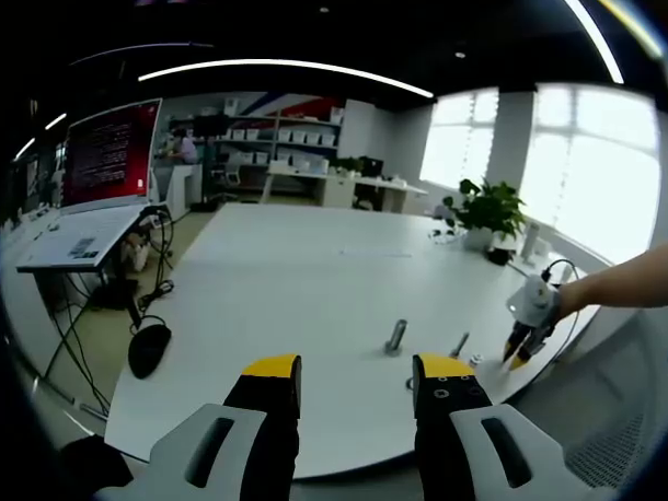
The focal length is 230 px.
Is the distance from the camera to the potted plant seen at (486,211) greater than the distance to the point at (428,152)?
No
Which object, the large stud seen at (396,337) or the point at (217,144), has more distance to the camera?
The point at (217,144)
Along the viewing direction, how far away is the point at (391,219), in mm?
1253 millimetres
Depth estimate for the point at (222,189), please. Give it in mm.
4246 millimetres
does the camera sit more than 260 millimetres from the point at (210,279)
Yes
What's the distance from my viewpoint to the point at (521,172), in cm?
198.0 centimetres
